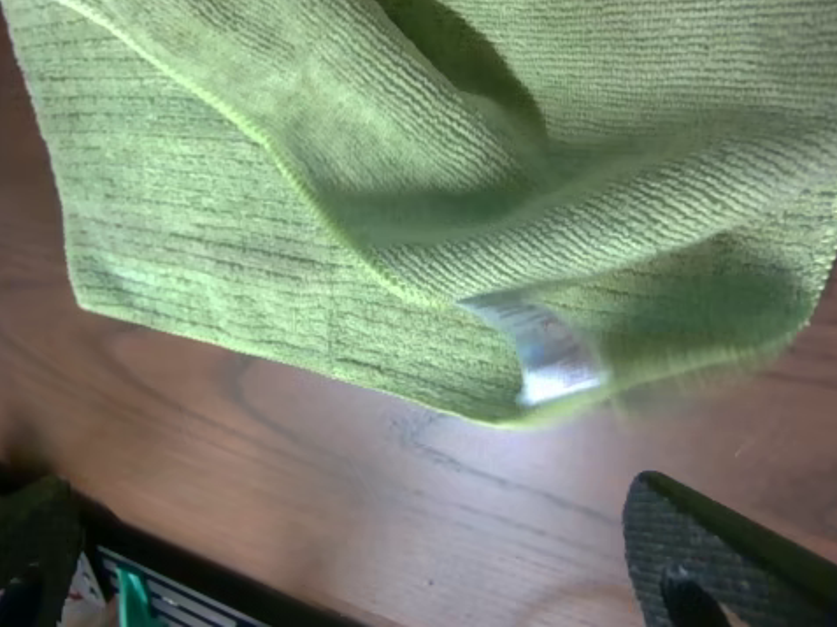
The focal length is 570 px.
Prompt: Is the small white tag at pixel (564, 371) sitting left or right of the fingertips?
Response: Right

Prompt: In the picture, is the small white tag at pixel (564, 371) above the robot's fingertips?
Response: Yes

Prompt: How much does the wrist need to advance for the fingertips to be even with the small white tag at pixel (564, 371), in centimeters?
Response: 10.0 cm

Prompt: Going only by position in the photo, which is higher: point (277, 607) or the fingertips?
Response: The fingertips

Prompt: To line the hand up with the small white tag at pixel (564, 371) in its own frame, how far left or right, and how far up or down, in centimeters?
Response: 7.7 cm to the right, 3.2 cm down

